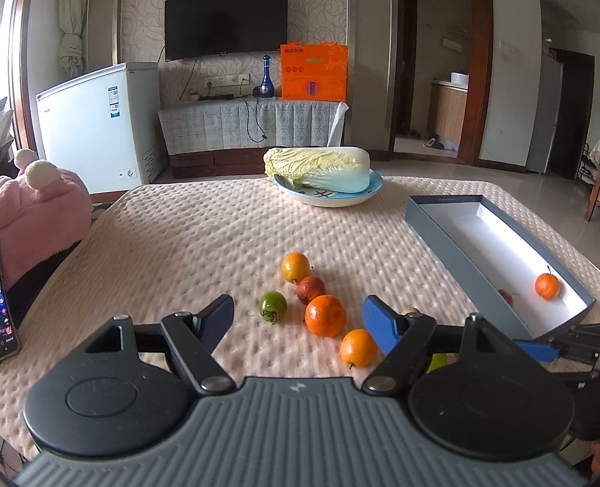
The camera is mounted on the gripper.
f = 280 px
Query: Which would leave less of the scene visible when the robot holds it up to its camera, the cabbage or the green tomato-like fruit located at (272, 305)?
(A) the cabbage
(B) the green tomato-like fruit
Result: (A)
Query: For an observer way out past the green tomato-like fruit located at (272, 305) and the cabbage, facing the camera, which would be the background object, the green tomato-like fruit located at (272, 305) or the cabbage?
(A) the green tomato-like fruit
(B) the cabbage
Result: (A)
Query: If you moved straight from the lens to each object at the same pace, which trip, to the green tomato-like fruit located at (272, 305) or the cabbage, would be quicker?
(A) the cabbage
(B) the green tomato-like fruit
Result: (B)
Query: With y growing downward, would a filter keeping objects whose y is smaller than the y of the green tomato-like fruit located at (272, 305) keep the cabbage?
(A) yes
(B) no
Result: (A)
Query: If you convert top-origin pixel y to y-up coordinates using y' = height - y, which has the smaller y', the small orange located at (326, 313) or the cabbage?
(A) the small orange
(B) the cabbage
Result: (A)
